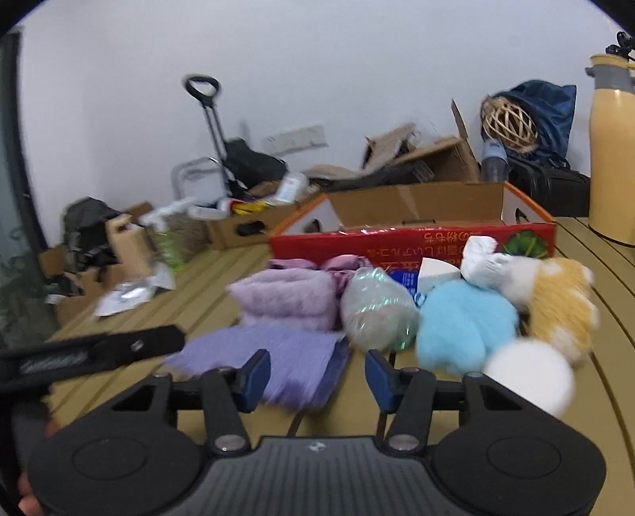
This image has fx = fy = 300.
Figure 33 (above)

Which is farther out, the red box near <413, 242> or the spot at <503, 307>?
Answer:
The red box near <413, 242>.
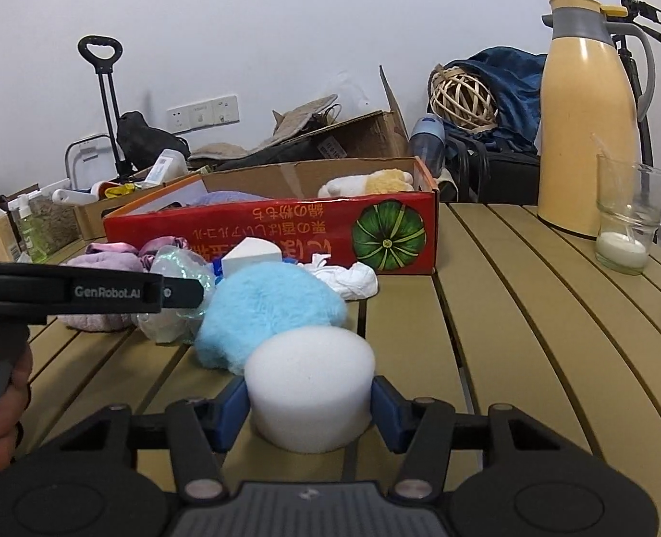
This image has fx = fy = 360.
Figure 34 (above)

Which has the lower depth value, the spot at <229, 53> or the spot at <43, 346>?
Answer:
The spot at <43, 346>.
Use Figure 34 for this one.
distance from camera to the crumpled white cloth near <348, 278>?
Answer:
~25.9 cm.
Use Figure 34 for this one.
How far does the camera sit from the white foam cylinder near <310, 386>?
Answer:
~12.2 cm.
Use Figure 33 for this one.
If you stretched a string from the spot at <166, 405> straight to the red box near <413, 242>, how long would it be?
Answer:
~27.1 cm.
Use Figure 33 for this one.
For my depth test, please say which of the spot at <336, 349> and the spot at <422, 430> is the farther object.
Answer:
The spot at <336, 349>.
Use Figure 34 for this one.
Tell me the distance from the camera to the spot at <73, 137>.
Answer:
~106.5 cm.
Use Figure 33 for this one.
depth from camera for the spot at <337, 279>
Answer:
~27.6 cm.
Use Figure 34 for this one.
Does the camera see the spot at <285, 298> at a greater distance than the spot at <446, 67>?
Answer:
Nope.
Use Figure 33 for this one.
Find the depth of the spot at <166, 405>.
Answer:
~6.9 cm.
